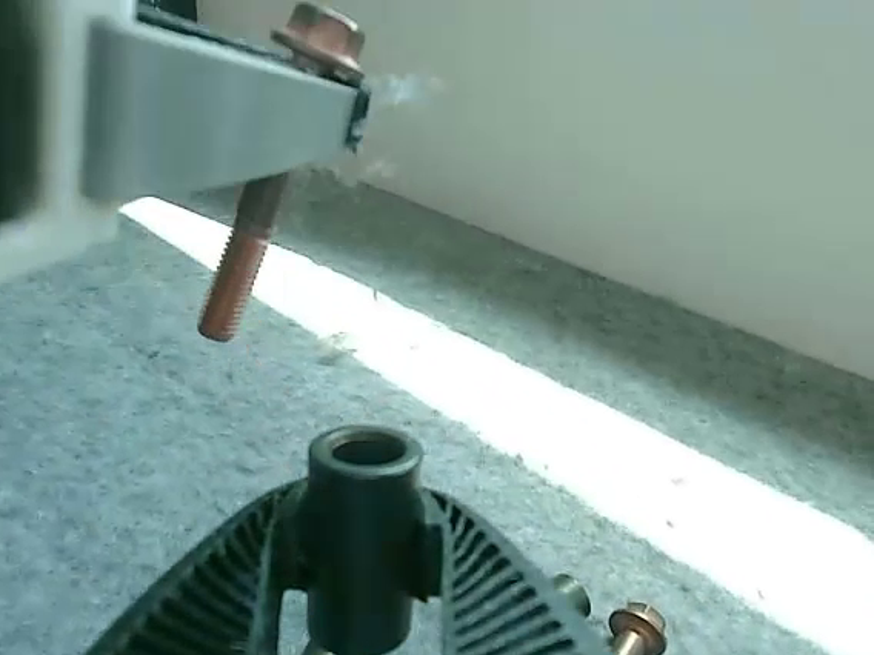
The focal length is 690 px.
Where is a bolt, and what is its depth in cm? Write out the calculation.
Pixel: (636, 623)
Endpoints: (614, 639), (665, 632)
Size in the image = √((665 - 614)² + (639 - 632)²) = 51 px
Physical size ≈ 1.7 cm
Depth = focal length · physical size / size in the image = 690 · 1.7 / 51 = 23.0 cm
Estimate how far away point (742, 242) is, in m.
0.436
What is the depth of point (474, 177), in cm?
54.8
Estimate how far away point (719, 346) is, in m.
0.433
